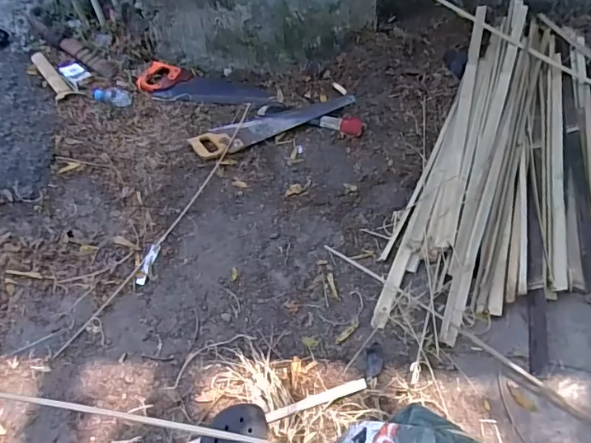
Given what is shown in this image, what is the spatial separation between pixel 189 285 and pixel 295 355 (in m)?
0.316

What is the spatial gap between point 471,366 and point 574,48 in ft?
4.043

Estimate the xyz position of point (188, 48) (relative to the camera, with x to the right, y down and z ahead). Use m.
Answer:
(-0.373, -0.602, 1.660)

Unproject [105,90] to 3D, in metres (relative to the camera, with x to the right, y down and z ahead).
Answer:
(-0.613, -0.423, 1.543)

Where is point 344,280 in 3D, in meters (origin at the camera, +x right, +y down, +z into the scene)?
(0.119, 0.142, 1.140)

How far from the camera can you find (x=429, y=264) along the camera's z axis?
111.7 centimetres

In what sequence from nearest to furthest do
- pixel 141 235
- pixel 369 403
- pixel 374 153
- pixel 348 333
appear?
pixel 369 403, pixel 348 333, pixel 141 235, pixel 374 153

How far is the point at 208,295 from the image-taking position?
1119 mm

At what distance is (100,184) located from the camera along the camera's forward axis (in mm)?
1345

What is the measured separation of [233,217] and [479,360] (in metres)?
0.690

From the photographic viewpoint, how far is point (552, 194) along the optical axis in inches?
48.18

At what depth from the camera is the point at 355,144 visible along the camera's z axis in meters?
1.426

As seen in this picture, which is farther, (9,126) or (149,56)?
(149,56)

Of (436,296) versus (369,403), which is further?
(436,296)

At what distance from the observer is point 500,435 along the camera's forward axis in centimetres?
89.1

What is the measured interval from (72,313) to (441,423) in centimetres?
91.1

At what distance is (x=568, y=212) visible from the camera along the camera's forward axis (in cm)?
119.0

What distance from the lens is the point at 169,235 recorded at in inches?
48.75

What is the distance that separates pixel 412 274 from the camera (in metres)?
1.115

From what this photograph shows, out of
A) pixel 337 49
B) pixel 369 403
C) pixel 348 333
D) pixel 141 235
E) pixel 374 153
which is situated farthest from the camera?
pixel 337 49

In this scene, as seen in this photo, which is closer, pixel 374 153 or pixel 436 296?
pixel 436 296

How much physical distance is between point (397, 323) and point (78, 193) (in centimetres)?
92.1

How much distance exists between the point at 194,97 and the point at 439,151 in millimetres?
807
